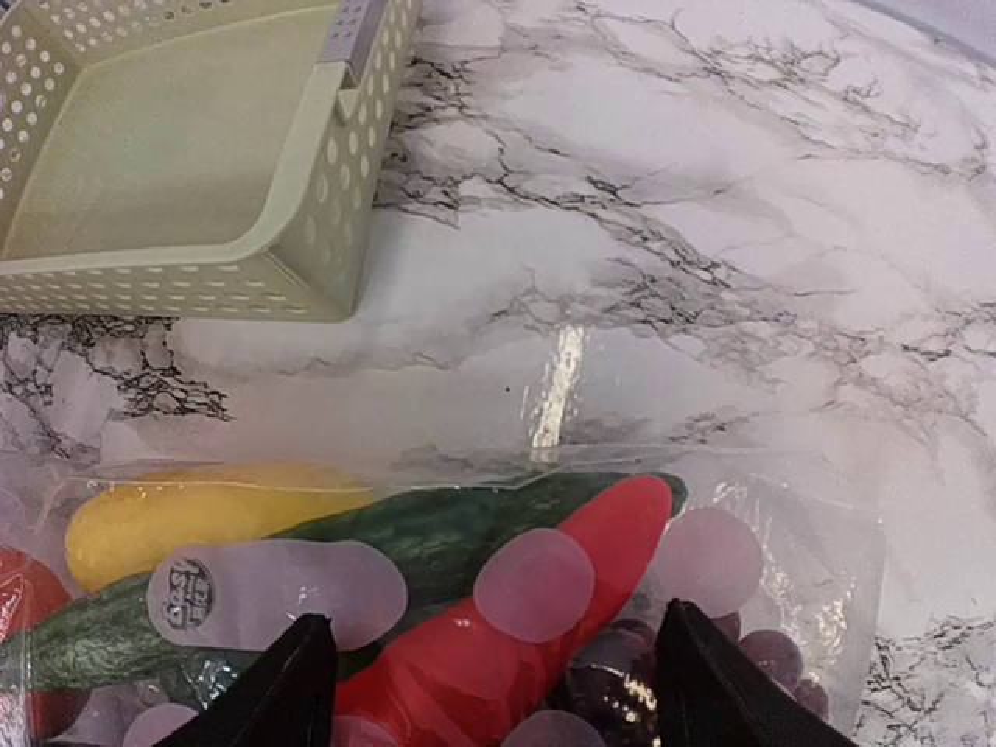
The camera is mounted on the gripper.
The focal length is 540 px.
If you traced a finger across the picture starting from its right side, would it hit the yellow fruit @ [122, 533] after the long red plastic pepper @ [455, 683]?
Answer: yes
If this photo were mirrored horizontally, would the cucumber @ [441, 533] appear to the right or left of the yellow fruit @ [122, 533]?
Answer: left
